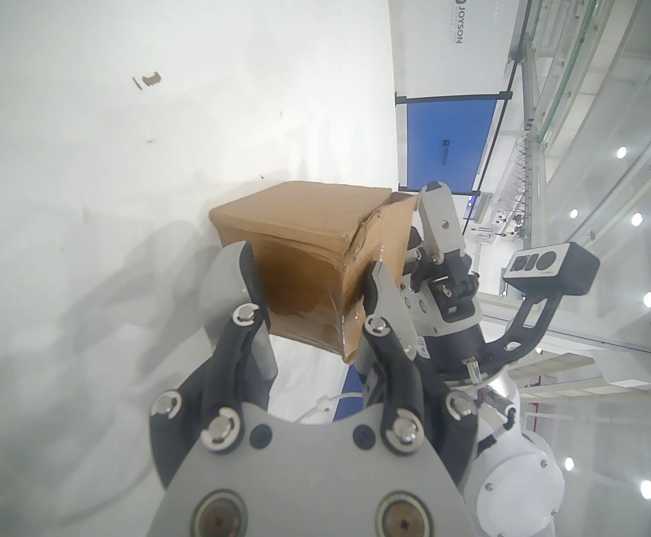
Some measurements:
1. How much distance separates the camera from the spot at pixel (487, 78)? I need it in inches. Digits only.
85.1
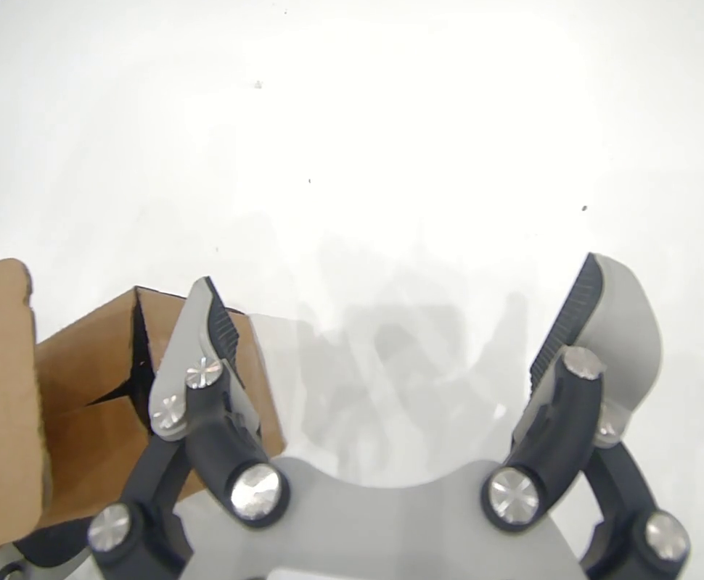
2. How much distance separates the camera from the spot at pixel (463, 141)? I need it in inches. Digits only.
8.3
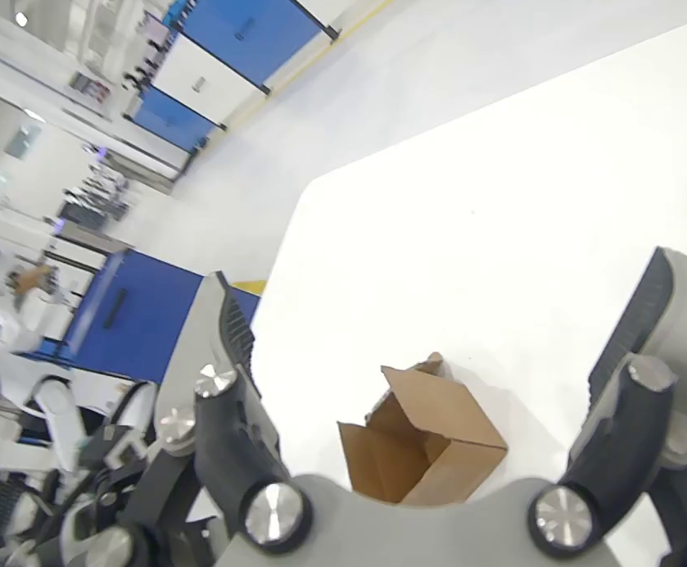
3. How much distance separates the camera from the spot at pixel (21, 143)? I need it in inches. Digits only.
220.9
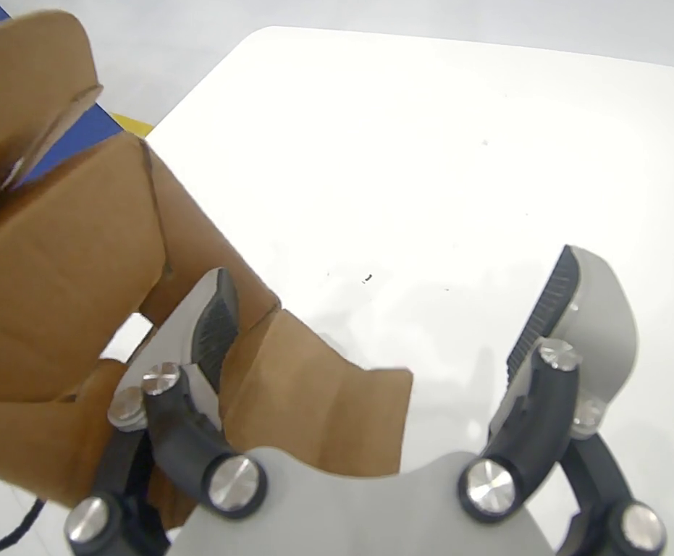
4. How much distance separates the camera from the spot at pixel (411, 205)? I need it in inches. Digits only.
14.5
